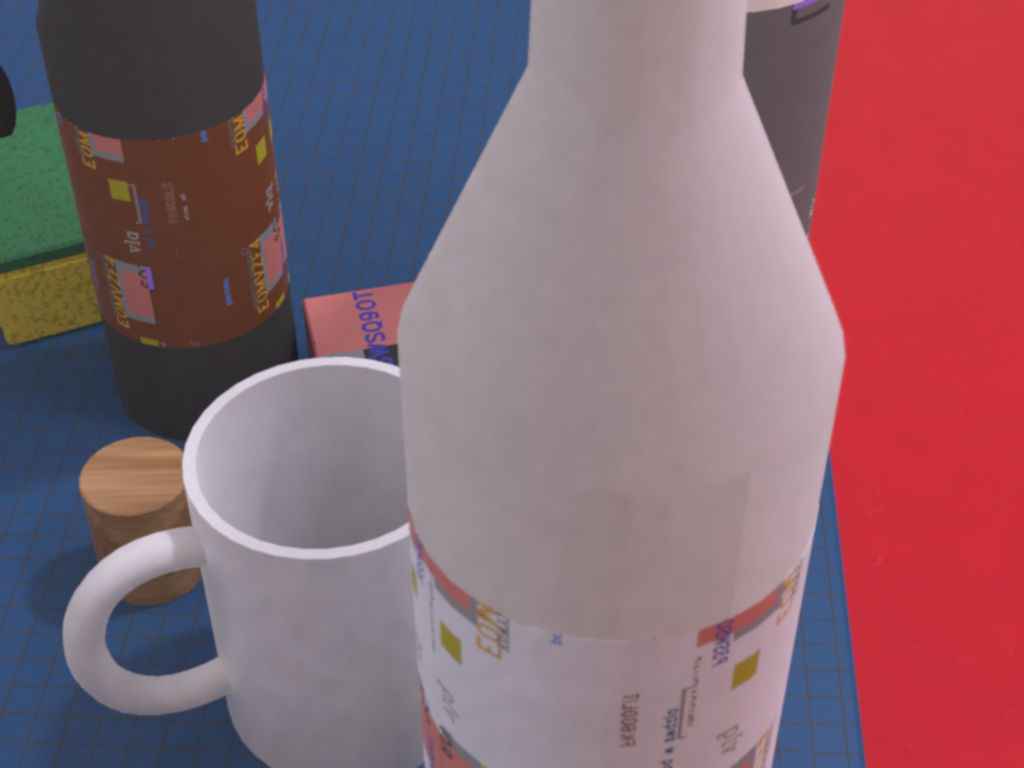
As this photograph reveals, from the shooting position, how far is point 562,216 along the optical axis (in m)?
0.241

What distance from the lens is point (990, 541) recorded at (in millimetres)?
1683

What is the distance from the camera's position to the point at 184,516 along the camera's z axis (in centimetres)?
46.2

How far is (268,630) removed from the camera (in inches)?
15.43

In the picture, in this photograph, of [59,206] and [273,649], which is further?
[59,206]

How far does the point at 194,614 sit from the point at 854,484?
1348mm

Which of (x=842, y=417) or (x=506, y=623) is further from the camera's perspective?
(x=842, y=417)

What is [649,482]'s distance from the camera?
0.828ft

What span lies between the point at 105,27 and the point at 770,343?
24.4 centimetres

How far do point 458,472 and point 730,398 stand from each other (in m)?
0.046

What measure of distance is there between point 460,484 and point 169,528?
0.212 meters

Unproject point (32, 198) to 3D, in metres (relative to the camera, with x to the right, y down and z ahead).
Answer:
(-0.163, -0.063, 0.560)

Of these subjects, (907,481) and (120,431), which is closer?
(120,431)

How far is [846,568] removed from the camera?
5.435ft

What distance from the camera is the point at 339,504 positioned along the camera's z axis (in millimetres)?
453

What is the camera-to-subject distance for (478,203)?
25.5cm

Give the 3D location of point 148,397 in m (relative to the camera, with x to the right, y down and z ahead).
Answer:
(-0.114, 0.004, 0.517)
